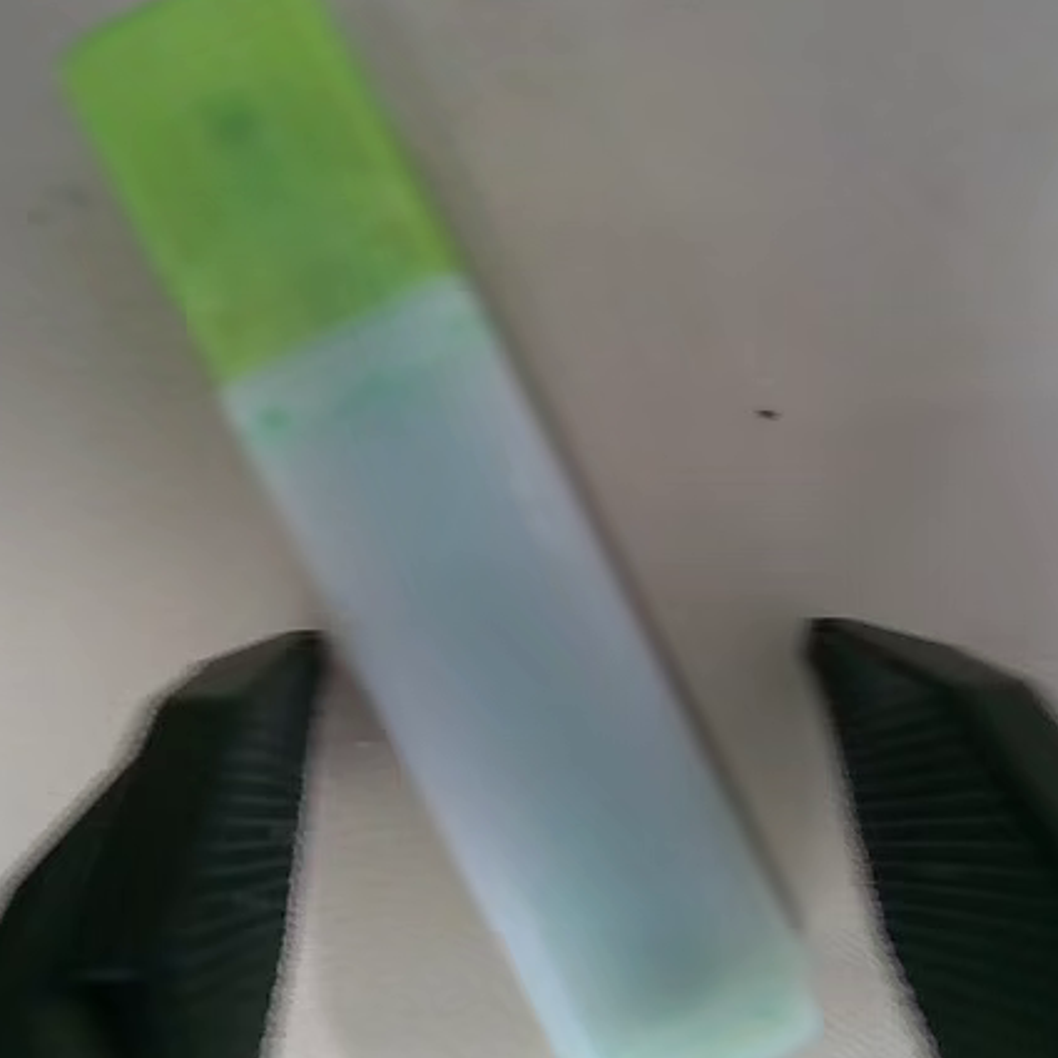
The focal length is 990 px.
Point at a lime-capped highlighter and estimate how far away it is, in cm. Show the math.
Position in the image: (382, 414)
Edges: (327, 599), (565, 480)
Span in pixels = √((565 - 327)² + (599 - 480)²) = 266 px
True span ≈ 2.4 cm
Distance from the camera = focal length · true span / span in pixels = 990 · 2.4 / 266 = 8.9 cm
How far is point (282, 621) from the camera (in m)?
0.095
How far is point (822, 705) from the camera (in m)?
0.096
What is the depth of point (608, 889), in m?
0.090
